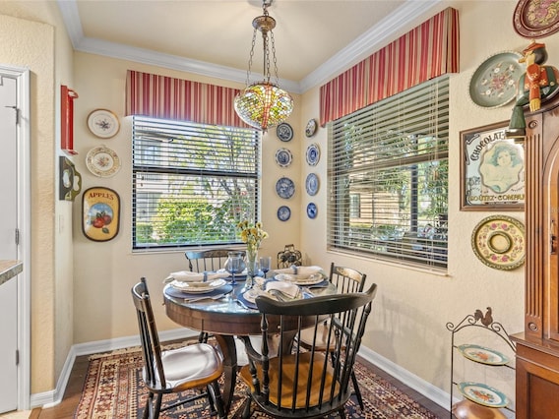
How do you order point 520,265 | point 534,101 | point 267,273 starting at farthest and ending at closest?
1. point 267,273
2. point 520,265
3. point 534,101

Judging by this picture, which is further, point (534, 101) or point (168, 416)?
point (168, 416)

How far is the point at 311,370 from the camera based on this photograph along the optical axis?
4.28ft

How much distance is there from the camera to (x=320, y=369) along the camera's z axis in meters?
1.76

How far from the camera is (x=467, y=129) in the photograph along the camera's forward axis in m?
2.05

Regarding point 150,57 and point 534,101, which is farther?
point 150,57

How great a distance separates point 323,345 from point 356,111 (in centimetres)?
209

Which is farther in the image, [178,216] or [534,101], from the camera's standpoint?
[178,216]

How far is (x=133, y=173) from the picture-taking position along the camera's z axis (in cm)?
303

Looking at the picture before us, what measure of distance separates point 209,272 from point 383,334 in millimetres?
1568

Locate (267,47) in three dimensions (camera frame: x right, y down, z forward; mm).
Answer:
(-118, -1507, 2927)

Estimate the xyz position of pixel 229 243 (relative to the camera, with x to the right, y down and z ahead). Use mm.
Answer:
(-552, 375, 3454)

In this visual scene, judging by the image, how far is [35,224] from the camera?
2031 mm

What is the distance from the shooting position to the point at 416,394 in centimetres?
228

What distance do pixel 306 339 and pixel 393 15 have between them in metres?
2.51

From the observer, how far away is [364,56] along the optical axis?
2.88 meters

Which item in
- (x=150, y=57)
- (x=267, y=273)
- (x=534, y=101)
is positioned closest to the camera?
(x=534, y=101)

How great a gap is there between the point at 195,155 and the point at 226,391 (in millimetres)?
2270

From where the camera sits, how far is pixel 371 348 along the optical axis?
9.20 feet

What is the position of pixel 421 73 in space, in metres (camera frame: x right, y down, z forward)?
(1.02, -0.98, 2.30)

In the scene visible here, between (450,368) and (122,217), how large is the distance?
2935 millimetres

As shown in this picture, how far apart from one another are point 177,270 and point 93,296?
0.78 meters

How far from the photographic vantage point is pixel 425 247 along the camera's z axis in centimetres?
240
